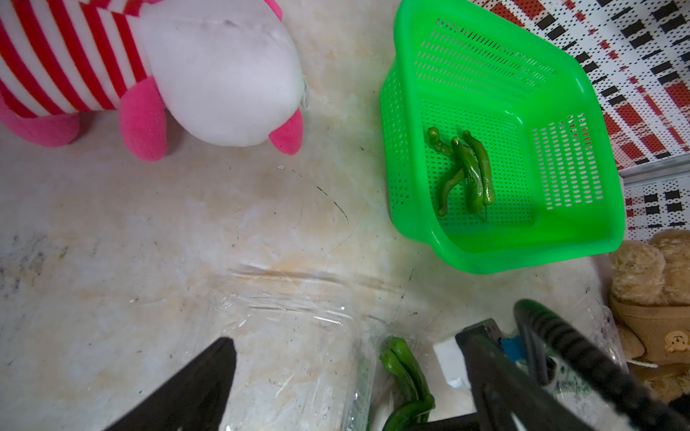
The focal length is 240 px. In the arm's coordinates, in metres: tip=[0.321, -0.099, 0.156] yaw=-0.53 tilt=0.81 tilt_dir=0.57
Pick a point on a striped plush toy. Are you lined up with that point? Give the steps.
Striped plush toy: pixel (224, 74)
Where the gripper would land if lowered straight down: (279, 307)
Gap right in the picture ≈ -0.061 m
Gap up in the picture ≈ 0.150 m
Picture right, in the arm's axes = (cos(yaw), sin(yaw)) = (cos(-0.53), sin(-0.53)) = (0.863, -0.506)
Picture up, in the arm's axes = (-sin(yaw), cos(yaw)) = (0.506, 0.863)
Move = gap right × picture right + gap up × picture up = -0.061 × (0.863, -0.506) + 0.150 × (0.506, 0.863) = (0.023, 0.160) m
Goal = tip + move = (0.321, -0.099) + (0.023, 0.160) = (0.344, 0.061) m
Distance to move = √(0.023² + 0.160²) = 0.162 m
Lined up (within 0.02 m)? 0.162 ≥ 0.02, so no
